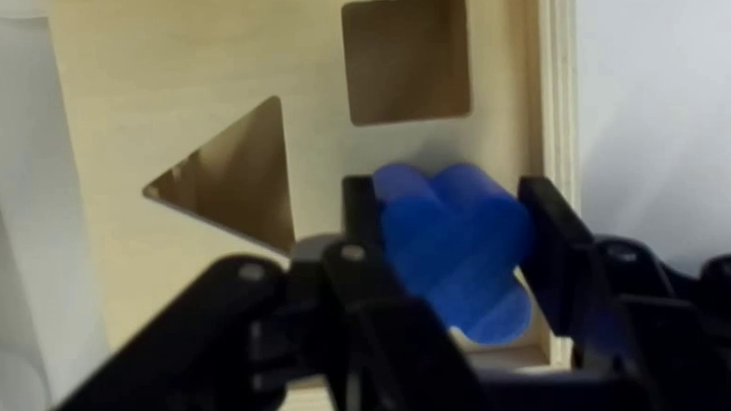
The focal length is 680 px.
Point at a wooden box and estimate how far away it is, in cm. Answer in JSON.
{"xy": [292, 53], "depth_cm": 18.4}
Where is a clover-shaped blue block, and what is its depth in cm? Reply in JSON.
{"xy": [458, 234], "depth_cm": 15.7}
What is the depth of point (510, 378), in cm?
9.7
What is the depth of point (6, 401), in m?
0.313
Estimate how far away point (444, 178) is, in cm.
18.2
